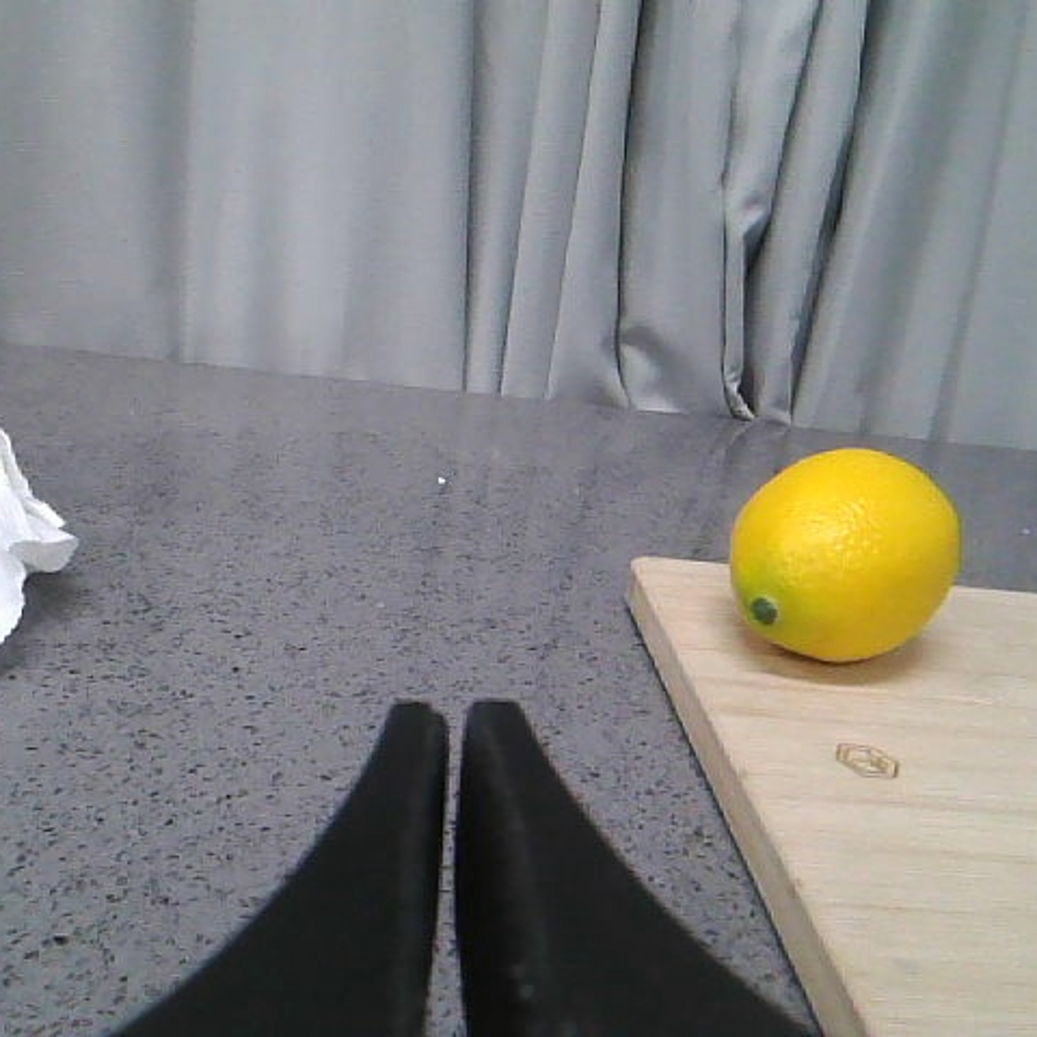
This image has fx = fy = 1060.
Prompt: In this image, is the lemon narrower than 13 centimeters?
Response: Yes

